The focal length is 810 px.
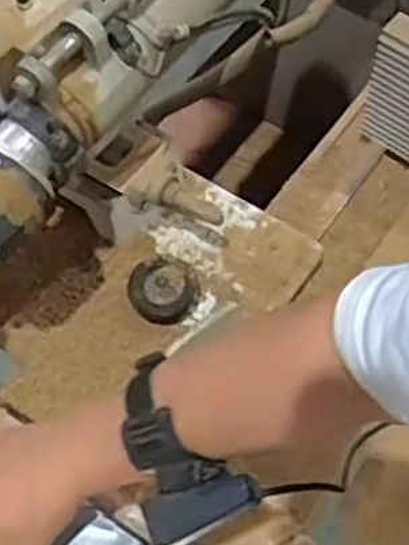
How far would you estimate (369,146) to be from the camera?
1077 mm

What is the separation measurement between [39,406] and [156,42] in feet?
1.272

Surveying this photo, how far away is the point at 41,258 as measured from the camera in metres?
0.981

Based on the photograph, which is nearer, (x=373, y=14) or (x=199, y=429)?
(x=199, y=429)

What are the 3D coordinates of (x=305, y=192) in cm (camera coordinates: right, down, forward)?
(13.2, -10.4, 105.2)

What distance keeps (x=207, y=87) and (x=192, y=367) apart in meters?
0.590

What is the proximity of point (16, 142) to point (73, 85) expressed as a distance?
0.252 feet

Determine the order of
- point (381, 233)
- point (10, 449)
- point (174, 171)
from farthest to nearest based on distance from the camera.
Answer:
1. point (381, 233)
2. point (174, 171)
3. point (10, 449)

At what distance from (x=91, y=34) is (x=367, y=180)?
1.510ft

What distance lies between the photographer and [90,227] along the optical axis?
968 millimetres

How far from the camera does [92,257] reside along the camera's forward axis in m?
0.976

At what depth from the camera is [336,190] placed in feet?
3.466

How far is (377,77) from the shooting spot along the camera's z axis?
99.9 cm

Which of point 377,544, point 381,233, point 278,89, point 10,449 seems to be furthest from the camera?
point 278,89

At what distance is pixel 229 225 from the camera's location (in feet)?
3.281

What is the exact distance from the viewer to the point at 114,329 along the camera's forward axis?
0.911 meters

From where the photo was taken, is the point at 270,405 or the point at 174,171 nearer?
the point at 270,405

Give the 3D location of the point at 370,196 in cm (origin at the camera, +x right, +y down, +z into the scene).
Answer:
(21.9, -10.0, 105.9)

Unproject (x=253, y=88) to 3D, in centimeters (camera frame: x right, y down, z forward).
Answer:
(10.6, -39.1, 173.2)

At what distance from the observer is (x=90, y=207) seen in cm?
94.4

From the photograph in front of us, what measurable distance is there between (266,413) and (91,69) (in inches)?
17.05

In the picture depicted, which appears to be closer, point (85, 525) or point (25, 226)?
point (85, 525)

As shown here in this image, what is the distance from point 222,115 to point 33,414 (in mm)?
1091
